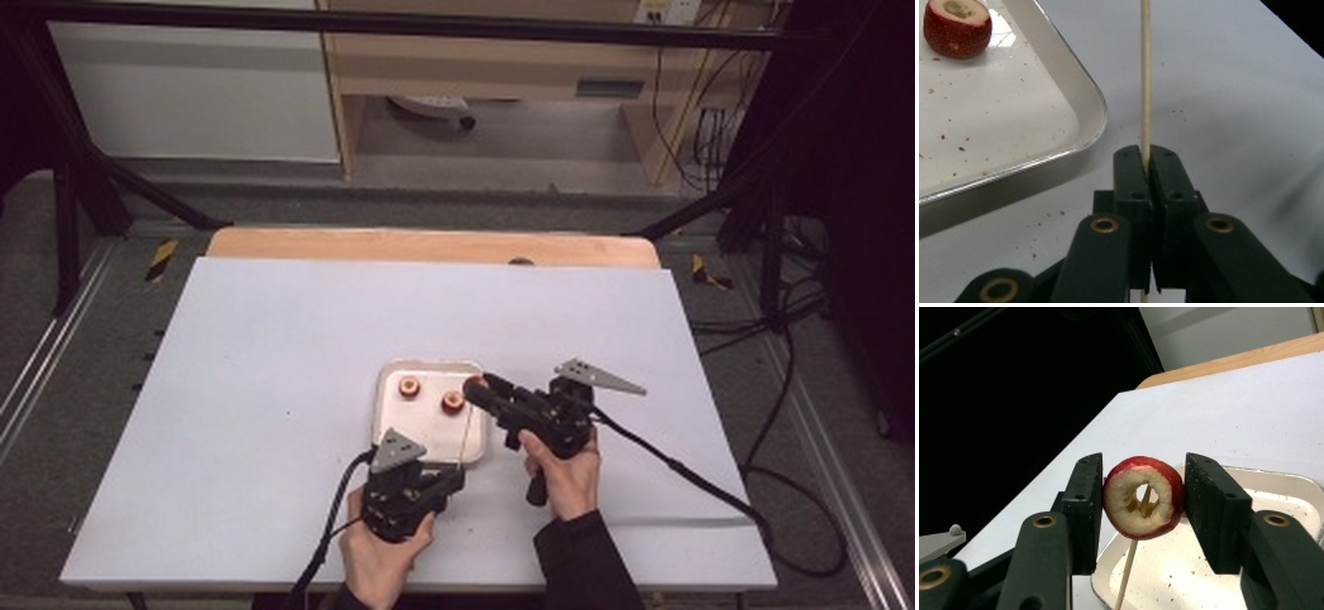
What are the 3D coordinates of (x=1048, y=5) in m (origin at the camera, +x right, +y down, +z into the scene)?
(-0.049, -0.099, 0.220)

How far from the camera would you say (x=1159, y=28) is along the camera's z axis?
0.267 m

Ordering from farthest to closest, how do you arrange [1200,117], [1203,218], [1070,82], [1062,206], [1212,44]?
[1212,44], [1200,117], [1070,82], [1062,206], [1203,218]

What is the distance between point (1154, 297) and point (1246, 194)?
0.091 m

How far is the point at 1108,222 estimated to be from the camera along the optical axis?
0.235 feet

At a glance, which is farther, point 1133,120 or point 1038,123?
point 1133,120

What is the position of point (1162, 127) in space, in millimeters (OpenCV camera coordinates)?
(24, -14, 197)

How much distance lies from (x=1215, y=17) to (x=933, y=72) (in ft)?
0.891

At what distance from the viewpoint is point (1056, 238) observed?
13.1 cm

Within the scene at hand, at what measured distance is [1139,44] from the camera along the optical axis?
0.240 meters

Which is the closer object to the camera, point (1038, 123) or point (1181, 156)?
point (1038, 123)

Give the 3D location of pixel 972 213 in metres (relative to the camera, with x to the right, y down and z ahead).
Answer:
(-0.057, 0.023, 0.122)

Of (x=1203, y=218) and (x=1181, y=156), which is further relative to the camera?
(x=1181, y=156)

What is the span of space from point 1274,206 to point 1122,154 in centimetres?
14.0

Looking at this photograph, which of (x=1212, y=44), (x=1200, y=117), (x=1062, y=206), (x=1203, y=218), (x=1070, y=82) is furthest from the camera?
(x=1212, y=44)

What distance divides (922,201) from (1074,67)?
98 mm

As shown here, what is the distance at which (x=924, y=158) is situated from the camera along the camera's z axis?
0.403 feet

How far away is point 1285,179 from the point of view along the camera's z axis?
22.0 cm

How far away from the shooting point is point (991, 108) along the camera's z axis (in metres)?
0.149

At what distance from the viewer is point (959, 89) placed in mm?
147

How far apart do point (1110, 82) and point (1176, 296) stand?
4.92 inches

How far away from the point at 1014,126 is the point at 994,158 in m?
0.020

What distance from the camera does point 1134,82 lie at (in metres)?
0.212
